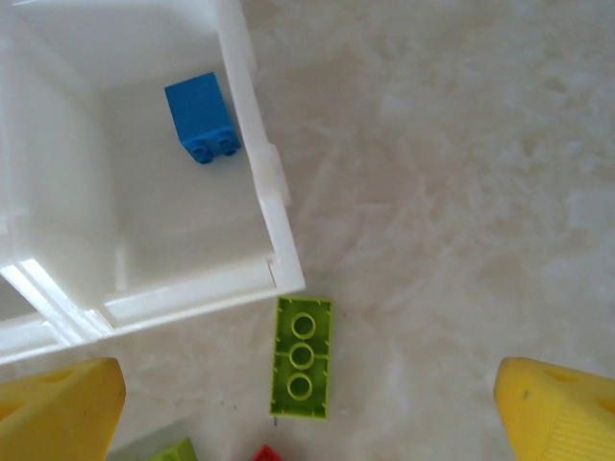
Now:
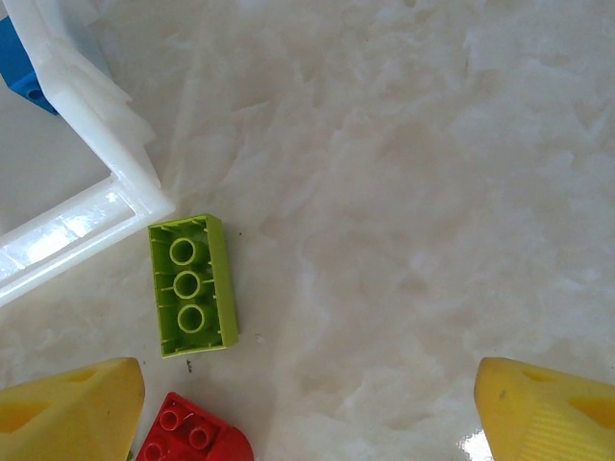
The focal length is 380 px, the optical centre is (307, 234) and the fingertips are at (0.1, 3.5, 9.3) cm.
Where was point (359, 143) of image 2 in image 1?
[463, 262]
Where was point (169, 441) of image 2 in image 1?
out of view
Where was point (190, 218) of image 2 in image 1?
[316, 298]
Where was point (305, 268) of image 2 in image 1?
[394, 359]
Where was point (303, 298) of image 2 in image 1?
[388, 384]
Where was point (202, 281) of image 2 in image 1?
[316, 357]
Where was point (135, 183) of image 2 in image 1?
[288, 266]
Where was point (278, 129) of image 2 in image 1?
[395, 230]
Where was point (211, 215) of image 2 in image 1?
[333, 299]
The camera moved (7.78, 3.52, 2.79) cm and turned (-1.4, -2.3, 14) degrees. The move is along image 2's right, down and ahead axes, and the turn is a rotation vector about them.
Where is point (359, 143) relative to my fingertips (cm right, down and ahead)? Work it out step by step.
Same point in image 1: (463, 262)
Lens distortion: small
Corrected for the turn = (463, 262) rotated by (1.4, 2.3, -14) degrees = (482, 212)
Parallax in x = 482 - 359 = 123 px
Pixels from centre = 482 - 307 = 175 px
Depth = (focal length × move right - pixels from centre × move ahead) / parallax = (380 × 7.78 - 175 × 2.79) / 123 = (2956.4 - 488.25) / 123 = 2468.15 / 123 = 20.1 cm
Right of the camera = (x - centre x) × depth / focal length = (359 - 307) × 20.1 / 380 = 2.8 cm
Down from the camera = (y - centre y) × depth / focal length = (143 - 234) × 20.1 / 380 = -4.8 cm
From the fingertips = (right, down, depth) - fingertips = (2.8, -4.8, 20.1) - (0.1, 3.5, 9.3) = (2.7, -8.3, 10.8) cm
Between the fingers? no
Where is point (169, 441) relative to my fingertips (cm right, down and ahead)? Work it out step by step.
Same point in image 1: out of view, so can't triangulate
Depth by eye ≈ 17.1 cm
Right of the camera = (x - centre x) × depth / focal length = (169 - 307) × 17.1 / 380 = -6.2 cm
Down from the camera = (y - centre y) × depth / focal length = (441 - 234) × 17.1 / 380 = 9.3 cm
From the fingertips = (right, down, depth) - fingertips = (-6.2, 9.3, 17.1) - (0.1, 3.5, 9.3) = (-6.3, 5.8, 7.8) cm
Between the fingers? no
